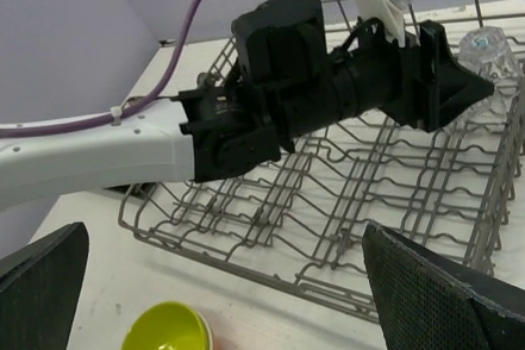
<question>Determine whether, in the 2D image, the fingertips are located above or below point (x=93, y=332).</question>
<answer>Above</answer>
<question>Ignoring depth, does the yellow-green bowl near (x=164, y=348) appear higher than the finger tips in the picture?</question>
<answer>No</answer>
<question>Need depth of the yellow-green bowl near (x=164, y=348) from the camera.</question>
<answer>54.4 cm</answer>
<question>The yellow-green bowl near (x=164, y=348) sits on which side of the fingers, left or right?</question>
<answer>Left</answer>
